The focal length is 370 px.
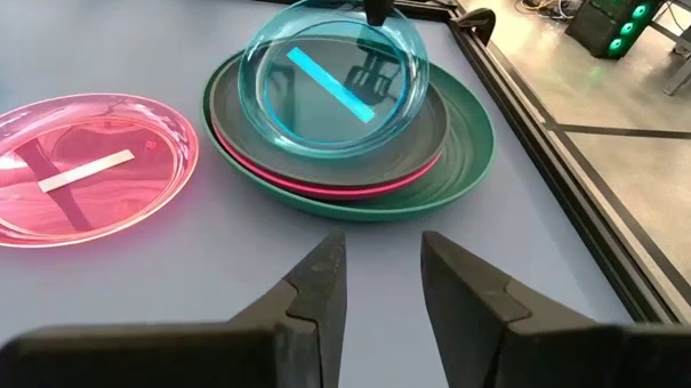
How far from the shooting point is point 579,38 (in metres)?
2.844

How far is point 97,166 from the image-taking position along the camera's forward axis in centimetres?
27.5

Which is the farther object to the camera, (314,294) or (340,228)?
(340,228)

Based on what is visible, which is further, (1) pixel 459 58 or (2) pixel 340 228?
(1) pixel 459 58

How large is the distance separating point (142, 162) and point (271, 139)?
0.325 ft

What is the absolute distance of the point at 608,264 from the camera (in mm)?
292

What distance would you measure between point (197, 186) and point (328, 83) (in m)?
0.146

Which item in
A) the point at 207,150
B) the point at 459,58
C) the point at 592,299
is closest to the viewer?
the point at 592,299

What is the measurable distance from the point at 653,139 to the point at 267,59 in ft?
7.967

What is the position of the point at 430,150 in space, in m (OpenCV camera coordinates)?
(0.067, -0.035, 0.298)

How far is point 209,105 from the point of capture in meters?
0.294

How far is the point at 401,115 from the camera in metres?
0.313

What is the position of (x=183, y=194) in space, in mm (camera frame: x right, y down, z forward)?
(-124, 0, 283)

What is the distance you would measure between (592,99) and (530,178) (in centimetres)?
234.7

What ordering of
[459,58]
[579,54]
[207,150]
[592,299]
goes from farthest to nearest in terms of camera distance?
1. [579,54]
2. [459,58]
3. [207,150]
4. [592,299]

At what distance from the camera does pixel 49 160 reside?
10.63 inches

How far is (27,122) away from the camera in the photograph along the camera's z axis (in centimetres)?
28.3

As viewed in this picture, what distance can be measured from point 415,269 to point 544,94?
91.73 inches

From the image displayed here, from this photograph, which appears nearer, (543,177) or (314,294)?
(314,294)

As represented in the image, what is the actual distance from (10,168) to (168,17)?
28.6 cm

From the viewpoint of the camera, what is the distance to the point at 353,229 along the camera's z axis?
0.285 meters

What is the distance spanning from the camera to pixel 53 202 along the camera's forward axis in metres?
0.250

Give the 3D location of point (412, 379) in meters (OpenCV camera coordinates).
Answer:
(0.039, 0.109, 0.217)
